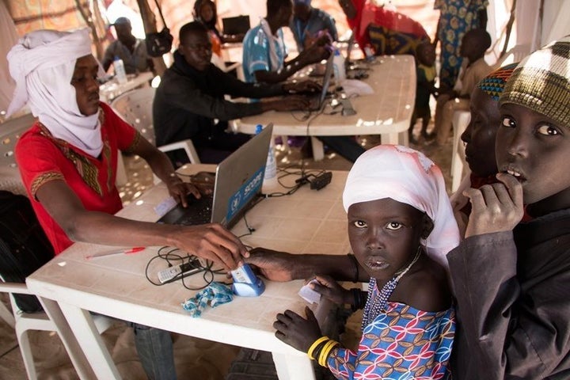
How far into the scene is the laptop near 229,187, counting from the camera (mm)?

Approximately 1646 mm.

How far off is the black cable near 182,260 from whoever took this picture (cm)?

Approximately 169.4 cm.

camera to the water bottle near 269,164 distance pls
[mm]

Approximately 1994 mm.

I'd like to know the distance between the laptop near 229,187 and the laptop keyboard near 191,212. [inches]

Approximately 12.3 in.

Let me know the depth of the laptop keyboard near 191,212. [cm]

Approximately 191.3 cm.

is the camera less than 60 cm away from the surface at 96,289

No.

